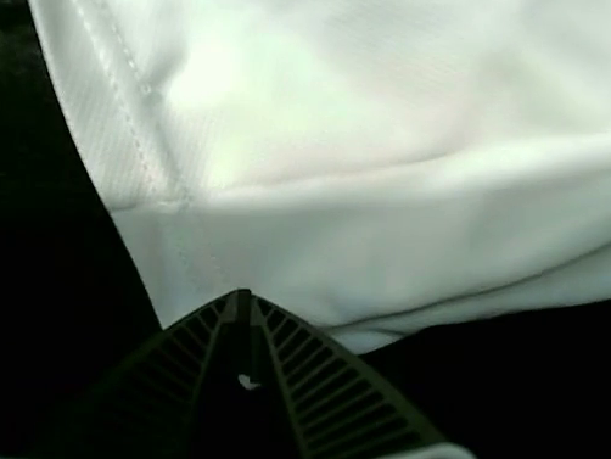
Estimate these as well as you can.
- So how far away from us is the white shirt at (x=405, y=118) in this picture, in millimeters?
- 147 millimeters
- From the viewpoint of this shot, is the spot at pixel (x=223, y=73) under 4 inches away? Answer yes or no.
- No
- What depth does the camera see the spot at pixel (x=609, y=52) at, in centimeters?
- 14.6 centimeters
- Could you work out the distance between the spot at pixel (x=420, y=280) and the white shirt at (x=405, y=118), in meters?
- 0.044 meters
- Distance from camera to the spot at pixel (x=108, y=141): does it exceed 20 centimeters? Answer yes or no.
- No
